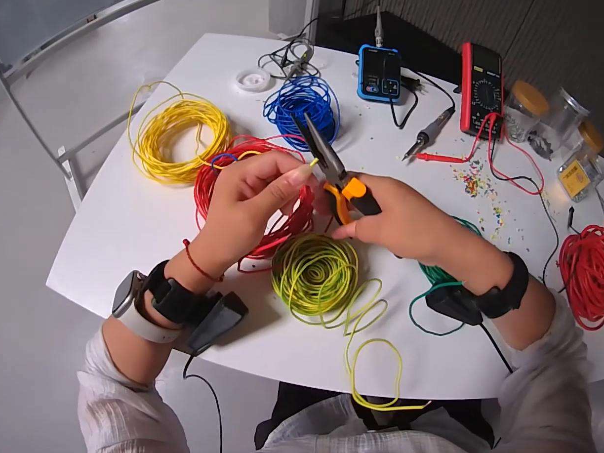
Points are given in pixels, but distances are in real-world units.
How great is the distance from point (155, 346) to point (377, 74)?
0.505 m

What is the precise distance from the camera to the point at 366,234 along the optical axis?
0.234 meters

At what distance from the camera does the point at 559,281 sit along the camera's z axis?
0.351 meters

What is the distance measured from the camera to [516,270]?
21.7cm

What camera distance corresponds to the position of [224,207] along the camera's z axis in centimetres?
22.4

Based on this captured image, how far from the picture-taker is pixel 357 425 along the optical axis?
38.6 cm

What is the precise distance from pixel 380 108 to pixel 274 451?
509mm

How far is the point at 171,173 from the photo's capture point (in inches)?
13.80

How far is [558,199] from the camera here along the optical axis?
0.427 m

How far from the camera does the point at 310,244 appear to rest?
31.9 centimetres

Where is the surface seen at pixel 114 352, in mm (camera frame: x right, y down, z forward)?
(-178, 124, 231)

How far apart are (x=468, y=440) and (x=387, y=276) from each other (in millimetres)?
333

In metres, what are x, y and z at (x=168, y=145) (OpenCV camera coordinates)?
(-0.199, -0.118, 0.408)

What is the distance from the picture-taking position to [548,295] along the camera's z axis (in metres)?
0.219

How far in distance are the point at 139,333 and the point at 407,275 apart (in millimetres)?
297

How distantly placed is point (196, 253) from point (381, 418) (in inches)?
19.95

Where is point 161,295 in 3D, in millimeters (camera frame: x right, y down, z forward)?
(-121, 61, 237)

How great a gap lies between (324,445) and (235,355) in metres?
0.134
